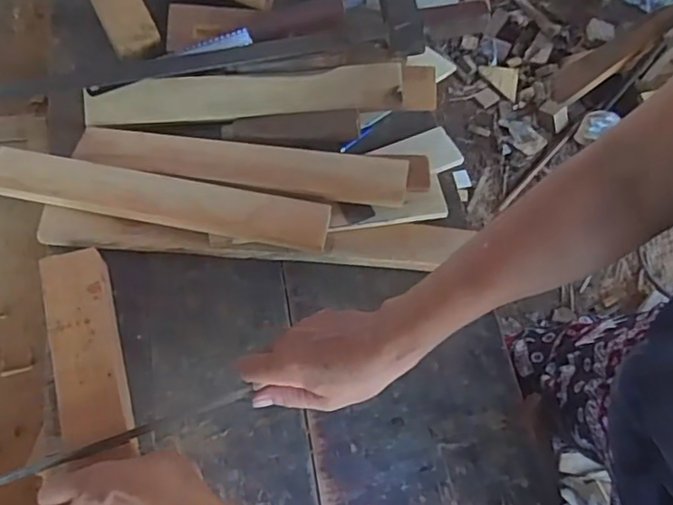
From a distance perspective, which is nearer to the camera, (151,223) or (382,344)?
(382,344)

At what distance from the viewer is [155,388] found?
52.0 cm

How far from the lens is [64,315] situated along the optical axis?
486 millimetres

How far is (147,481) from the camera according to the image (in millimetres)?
396

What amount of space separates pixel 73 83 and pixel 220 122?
0.151m

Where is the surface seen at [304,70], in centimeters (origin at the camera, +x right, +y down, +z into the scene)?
(-3.2, -18.5, 60.4)

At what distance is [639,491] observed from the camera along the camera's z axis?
40.7cm

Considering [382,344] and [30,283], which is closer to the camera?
[382,344]

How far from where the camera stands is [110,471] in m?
0.417

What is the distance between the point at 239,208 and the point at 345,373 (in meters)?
0.200

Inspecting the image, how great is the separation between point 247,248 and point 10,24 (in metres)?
0.481

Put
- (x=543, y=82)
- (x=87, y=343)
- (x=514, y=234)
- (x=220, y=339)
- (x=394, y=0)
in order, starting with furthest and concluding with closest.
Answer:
(x=543, y=82), (x=394, y=0), (x=220, y=339), (x=87, y=343), (x=514, y=234)

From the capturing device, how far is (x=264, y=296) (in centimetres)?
56.9

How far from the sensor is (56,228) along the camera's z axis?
56.2cm

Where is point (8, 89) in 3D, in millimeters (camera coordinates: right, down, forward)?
(-328, -163, 595)

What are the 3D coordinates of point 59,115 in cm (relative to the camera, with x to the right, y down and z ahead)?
(-29.8, -14.7, 64.0)

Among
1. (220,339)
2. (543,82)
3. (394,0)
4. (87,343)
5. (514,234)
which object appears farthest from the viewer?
(543,82)

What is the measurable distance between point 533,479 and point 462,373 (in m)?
0.109

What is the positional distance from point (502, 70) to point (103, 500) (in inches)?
60.70

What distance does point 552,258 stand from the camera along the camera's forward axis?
1.371ft

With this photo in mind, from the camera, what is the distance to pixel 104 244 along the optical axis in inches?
22.11

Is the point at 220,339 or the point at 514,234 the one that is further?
the point at 220,339

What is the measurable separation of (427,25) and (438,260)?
0.763 ft
